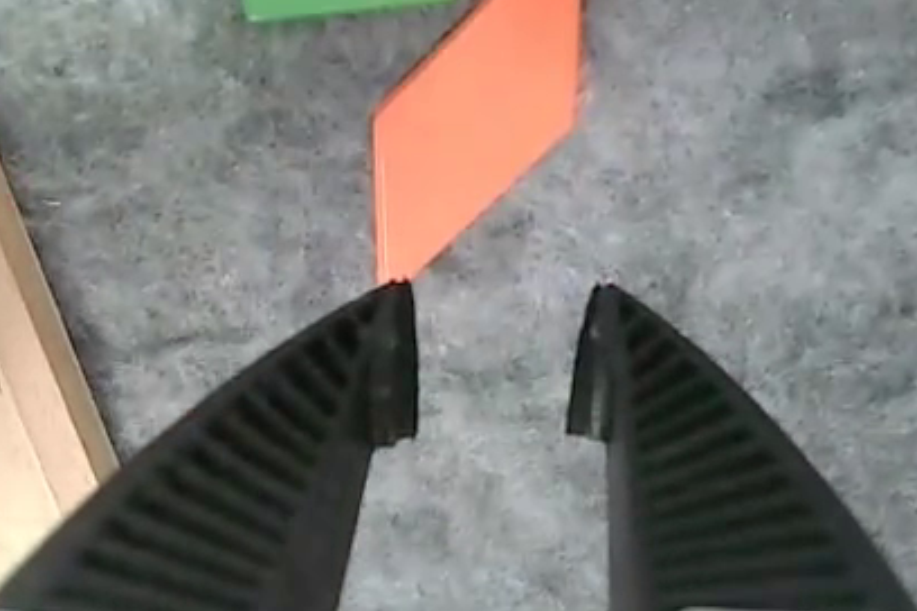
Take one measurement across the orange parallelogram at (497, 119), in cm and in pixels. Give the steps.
True span ≈ 2.6 cm
Opposite edges: (433, 54), (537, 159)
Apparent span = √((537 − 433)² + (159 − 54)²) = 148 px
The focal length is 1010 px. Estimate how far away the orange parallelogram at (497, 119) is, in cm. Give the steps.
Distance = focal length × true span / apparent span = 1010 × 2.6 / 148 = 17.7 cm
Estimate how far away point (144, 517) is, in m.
0.088
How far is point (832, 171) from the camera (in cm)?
18.0
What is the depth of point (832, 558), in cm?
8.6
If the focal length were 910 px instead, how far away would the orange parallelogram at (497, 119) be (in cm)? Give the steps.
Distance = focal length × true span / apparent span = 910 × 2.6 / 148 = 16.0 cm
